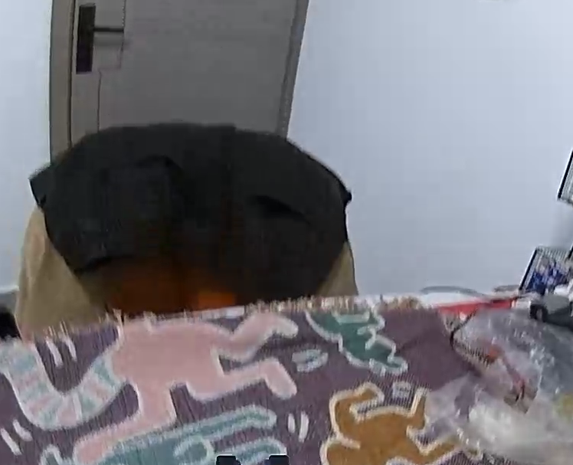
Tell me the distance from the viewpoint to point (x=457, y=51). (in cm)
around 108.3 centimetres

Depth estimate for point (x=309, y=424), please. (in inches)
around 16.6 inches

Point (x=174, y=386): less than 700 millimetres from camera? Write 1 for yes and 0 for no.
1

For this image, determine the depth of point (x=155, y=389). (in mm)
around 427 millimetres

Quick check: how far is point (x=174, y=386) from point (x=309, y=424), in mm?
around 138 millimetres

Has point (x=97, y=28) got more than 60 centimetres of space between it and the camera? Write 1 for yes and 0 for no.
1

